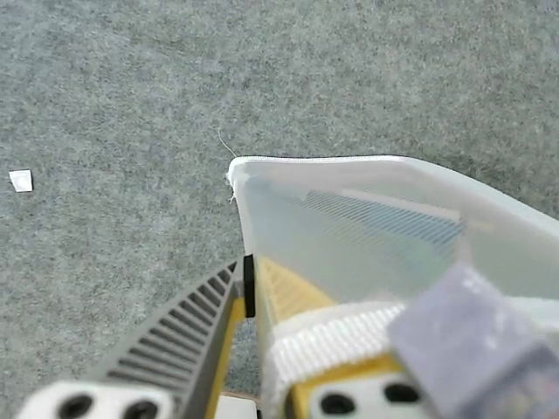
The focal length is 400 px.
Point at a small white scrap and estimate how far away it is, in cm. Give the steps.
Position in the image: (19, 181)
Endpoints: (20, 169), (22, 192)
Apparent span = sqrt((22 - 20)**2 + (192 - 169)**2) = 23 px
Physical span ~ 1.5 cm
Distance from the camera = focal length * physical span / apparent span = 400 * 1.5 / 23 = 26.1 cm
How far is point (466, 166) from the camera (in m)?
0.296
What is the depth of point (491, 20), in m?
0.301
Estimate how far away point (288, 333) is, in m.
0.088
